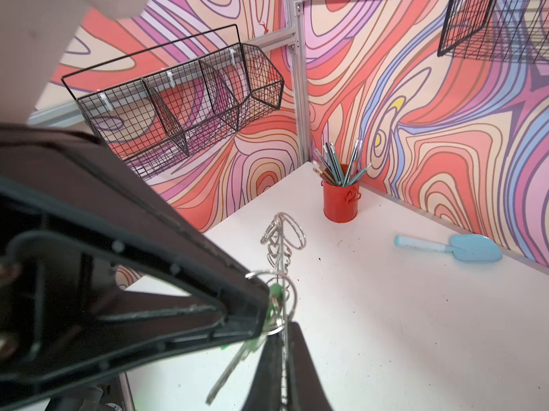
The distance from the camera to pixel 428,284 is 18.1 in.
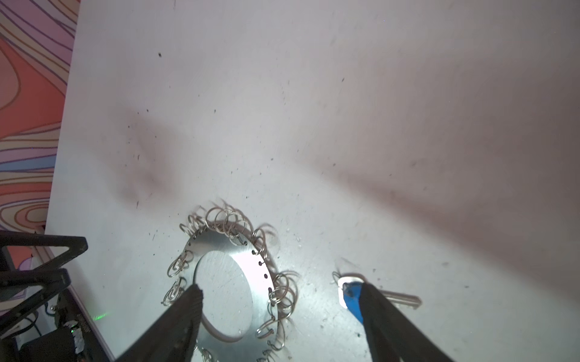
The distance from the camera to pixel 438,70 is 5.2 in.
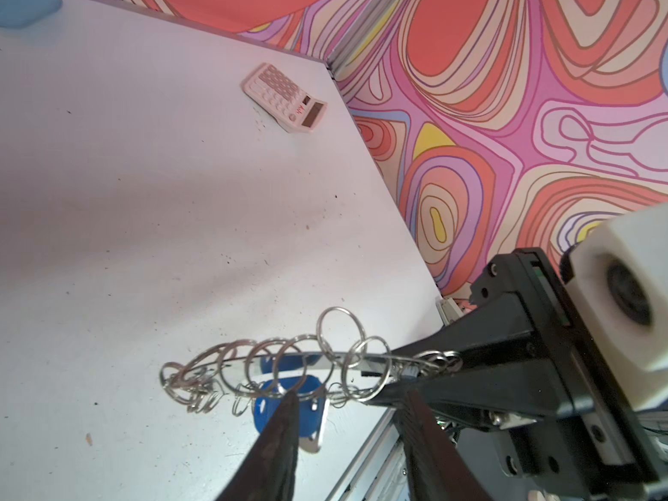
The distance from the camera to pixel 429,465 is 2.5 in.
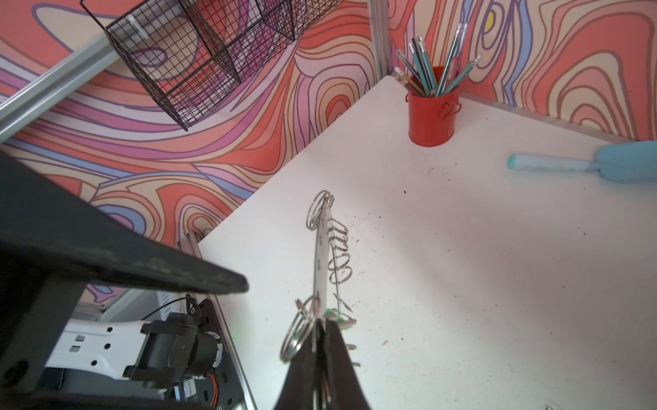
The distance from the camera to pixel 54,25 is 13.0 in.
